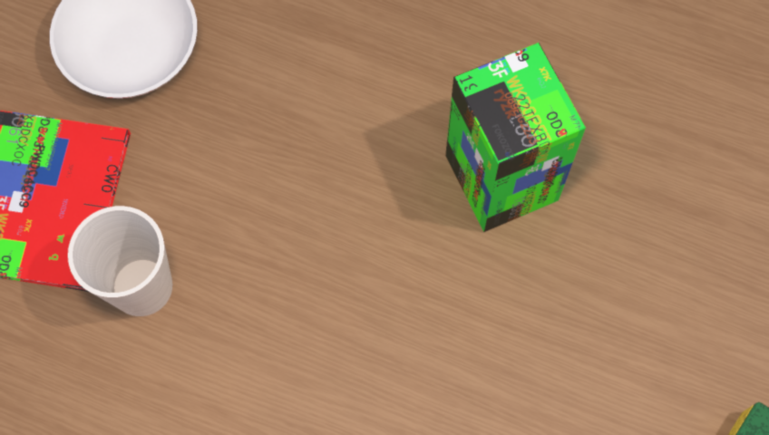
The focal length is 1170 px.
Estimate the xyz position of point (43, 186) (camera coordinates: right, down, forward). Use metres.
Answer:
(-0.262, -0.024, 0.895)

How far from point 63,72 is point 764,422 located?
578 millimetres

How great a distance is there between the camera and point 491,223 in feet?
2.867

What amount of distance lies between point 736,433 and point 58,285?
0.502 m

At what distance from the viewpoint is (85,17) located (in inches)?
37.03

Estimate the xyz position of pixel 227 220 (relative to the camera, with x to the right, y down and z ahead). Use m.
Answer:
(-0.121, 0.002, 0.894)

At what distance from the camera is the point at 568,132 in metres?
0.766

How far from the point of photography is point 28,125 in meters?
0.912

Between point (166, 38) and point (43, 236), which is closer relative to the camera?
point (43, 236)

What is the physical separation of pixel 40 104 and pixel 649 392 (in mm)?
521

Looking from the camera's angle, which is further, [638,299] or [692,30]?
[692,30]

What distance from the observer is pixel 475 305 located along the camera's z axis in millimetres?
869

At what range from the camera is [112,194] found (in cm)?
90.1

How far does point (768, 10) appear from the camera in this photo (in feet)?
3.120

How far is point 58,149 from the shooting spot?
90.5cm

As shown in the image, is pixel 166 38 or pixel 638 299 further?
pixel 166 38

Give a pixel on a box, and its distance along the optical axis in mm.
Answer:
(511,136), 765 mm

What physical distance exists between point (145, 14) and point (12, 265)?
0.232 m
